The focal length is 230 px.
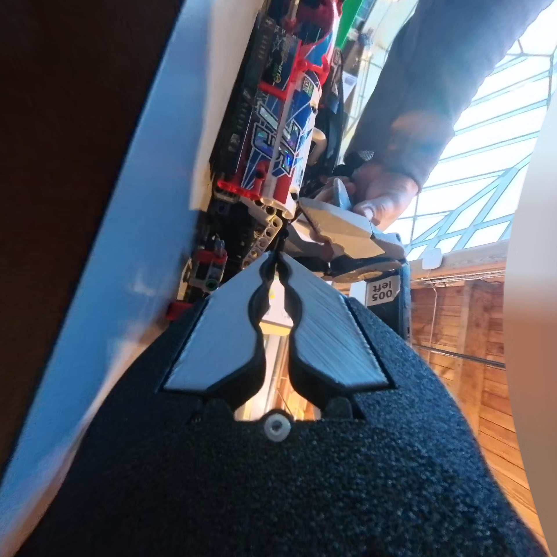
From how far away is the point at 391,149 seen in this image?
0.232 m

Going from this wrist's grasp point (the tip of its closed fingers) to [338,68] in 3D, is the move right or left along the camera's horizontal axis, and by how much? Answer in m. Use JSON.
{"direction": "right", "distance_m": 0.046}

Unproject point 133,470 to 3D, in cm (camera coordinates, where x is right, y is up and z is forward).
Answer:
(-2.8, -3.7, 4.5)

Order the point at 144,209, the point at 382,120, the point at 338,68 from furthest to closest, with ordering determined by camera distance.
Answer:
the point at 382,120, the point at 338,68, the point at 144,209

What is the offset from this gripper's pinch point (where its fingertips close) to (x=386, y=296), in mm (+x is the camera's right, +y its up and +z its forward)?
(117, -34, 101)

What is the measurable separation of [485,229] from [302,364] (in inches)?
229.52

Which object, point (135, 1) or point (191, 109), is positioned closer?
point (135, 1)

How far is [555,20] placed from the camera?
3.697 metres

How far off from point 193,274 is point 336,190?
0.127 m

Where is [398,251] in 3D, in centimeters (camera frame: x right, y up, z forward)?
(9.9, 2.3, 19.4)

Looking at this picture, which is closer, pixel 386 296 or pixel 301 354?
pixel 301 354

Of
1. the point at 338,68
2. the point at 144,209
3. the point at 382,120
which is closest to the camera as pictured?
the point at 144,209

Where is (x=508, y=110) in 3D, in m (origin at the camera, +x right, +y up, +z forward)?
(4.125, 3.010, 4.199)

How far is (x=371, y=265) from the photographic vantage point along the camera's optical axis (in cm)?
21.2

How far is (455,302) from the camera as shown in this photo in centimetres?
288.4

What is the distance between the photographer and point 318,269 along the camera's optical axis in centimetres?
23.5

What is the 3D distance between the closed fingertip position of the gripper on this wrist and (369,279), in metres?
0.154

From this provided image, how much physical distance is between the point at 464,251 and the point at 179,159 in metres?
3.058

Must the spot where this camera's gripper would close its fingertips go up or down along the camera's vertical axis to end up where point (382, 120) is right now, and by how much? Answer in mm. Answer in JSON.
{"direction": "up", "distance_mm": 147}

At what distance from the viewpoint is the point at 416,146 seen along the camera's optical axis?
0.742ft

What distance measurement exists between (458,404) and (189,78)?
10.539ft

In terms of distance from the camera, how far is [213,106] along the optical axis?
98 millimetres

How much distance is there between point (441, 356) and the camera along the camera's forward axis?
9.520ft

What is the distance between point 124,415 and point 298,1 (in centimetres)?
23.8

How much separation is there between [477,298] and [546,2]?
9.792 feet

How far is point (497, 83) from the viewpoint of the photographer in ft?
14.735

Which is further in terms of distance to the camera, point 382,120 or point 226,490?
point 382,120
